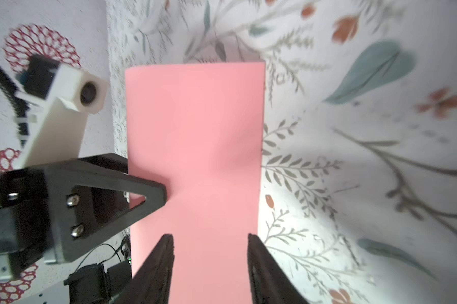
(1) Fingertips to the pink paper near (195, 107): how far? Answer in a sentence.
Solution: The gap between the jaw tips and the pink paper near (195, 107) is about 85 millimetres.
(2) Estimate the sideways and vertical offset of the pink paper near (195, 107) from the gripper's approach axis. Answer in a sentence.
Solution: To line the gripper up with the pink paper near (195, 107) in its own frame, it should move 9 millimetres left and 55 millimetres up.
